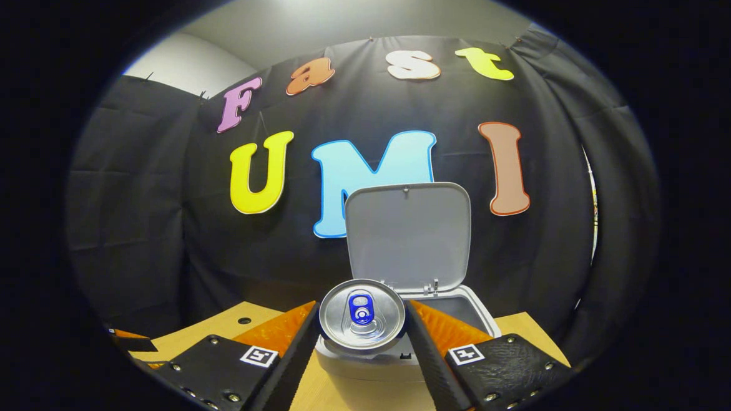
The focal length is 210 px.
Relative to the camera, point (453, 138) sits at a depth of 0.465 m.
Relative to the camera, point (475, 225) sits at a depth of 0.456 m.
Relative to the camera, point (408, 256) sits at a depth of 0.286 m.
Relative to the camera, point (333, 254) sits at a depth of 0.526 m.
Relative to the camera, point (477, 226) sits at a depth of 0.455 m.
Relative to the camera, point (393, 249) sits at a depth of 0.288 m.
The vector from point (453, 138) to point (243, 162) has a length of 0.681 m.
The range from the camera to point (243, 162) is 0.601 m.
